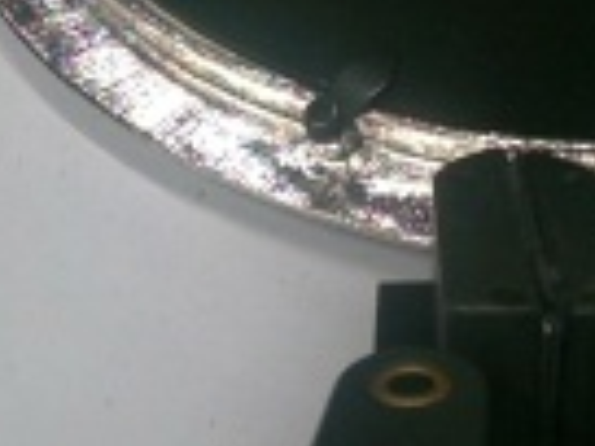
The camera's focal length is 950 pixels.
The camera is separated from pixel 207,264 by 12.3 cm.
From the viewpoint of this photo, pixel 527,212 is 8.7 cm away.
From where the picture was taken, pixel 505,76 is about 10.6 cm away.
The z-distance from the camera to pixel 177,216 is 12.1 cm.
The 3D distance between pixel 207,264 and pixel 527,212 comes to 4.8 cm.
